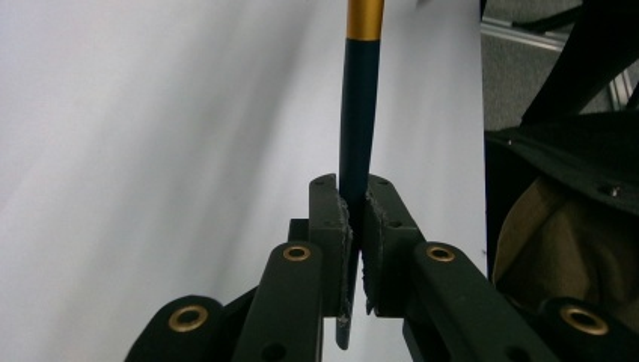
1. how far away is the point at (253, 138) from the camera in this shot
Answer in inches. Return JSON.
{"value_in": 8.4}
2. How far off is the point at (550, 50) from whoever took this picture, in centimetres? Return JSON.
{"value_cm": 122.9}
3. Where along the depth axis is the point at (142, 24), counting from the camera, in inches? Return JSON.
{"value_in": 9.6}
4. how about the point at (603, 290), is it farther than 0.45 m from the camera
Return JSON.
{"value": false}
